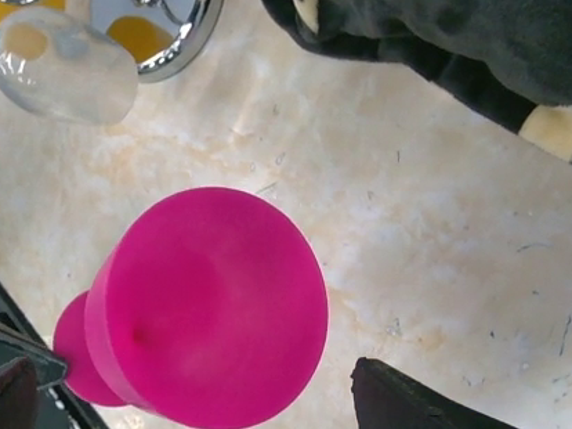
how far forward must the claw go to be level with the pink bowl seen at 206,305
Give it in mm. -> Roughly 39 millimetres.
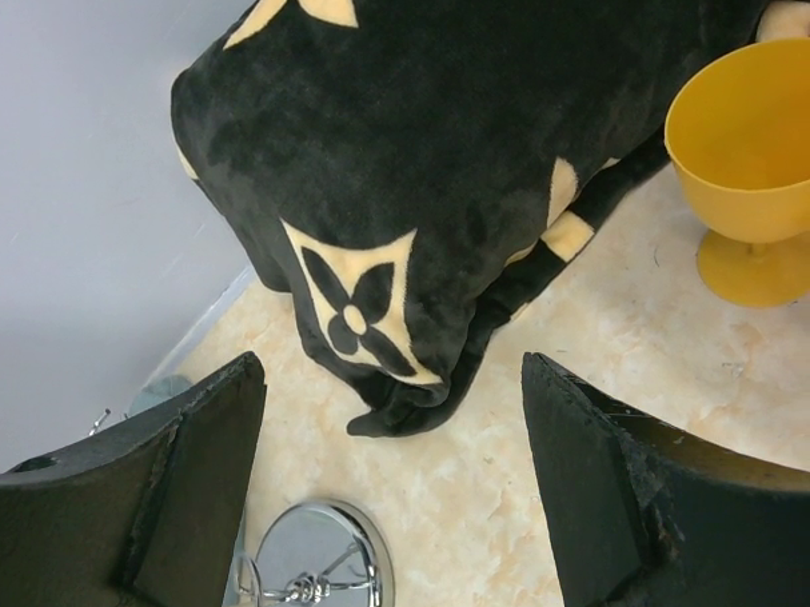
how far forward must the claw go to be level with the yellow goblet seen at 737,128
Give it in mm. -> Roughly 173 millimetres.
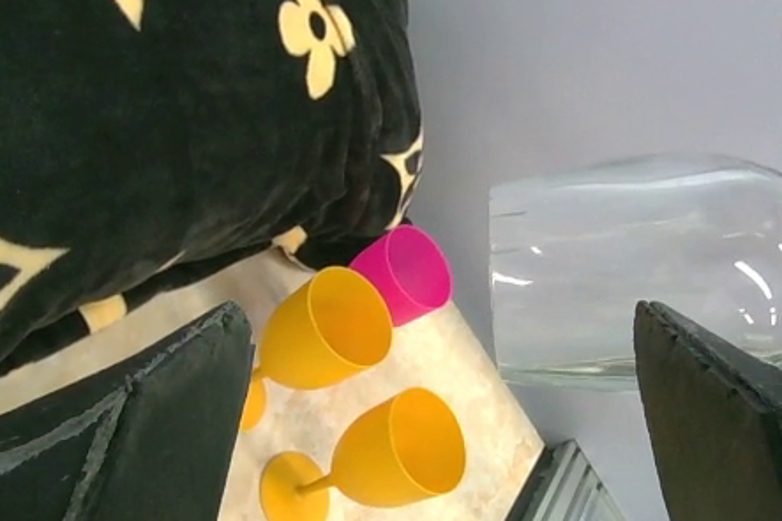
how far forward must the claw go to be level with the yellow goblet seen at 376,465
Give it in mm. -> Roughly 109 millimetres.
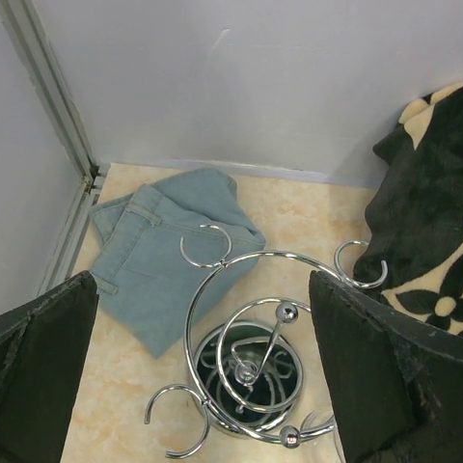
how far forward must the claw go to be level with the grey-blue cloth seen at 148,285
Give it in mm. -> Roughly 206 millimetres.
